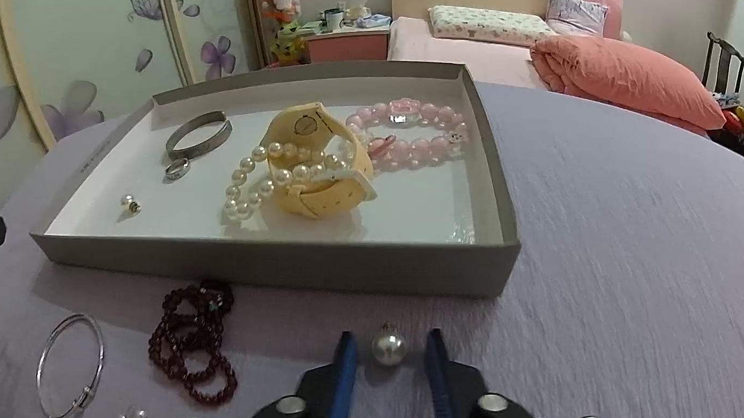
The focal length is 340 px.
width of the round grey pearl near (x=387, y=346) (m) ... 0.014
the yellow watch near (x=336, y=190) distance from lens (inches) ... 6.0
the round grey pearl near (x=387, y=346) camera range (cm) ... 12.2
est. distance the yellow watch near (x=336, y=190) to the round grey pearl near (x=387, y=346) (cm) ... 7.6
